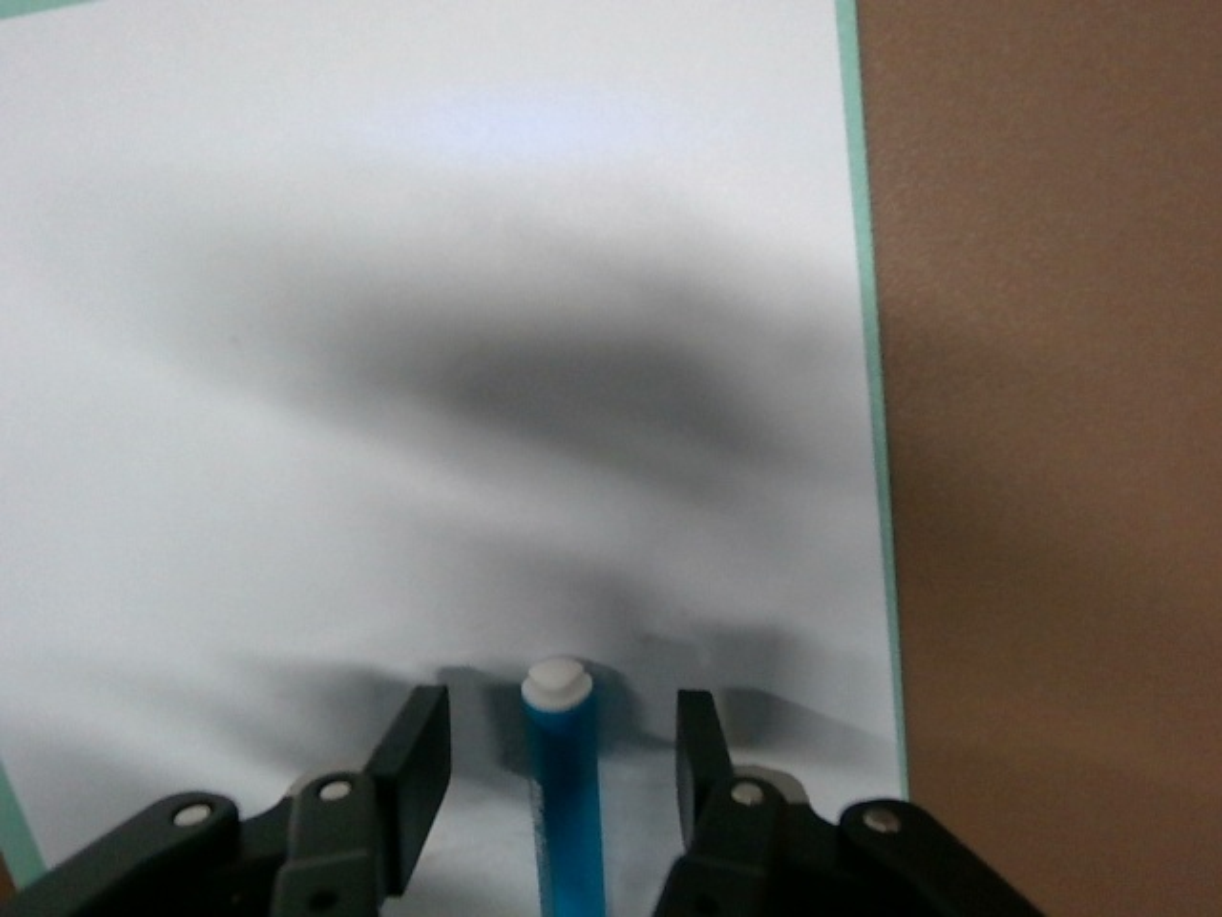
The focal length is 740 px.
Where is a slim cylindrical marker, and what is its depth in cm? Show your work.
Location: (558, 784)
Opposite edges: (538, 790), (599, 785)
Span in pixels = √((599 − 538)² + (790 − 785)²) = 61 px
Actual span ≈ 1.4 cm
Distance from the camera = focal length × actual span / span in pixels = 740 × 1.4 / 61 = 17.0 cm
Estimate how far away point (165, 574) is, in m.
0.16
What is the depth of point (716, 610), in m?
0.16
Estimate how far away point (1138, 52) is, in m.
0.14
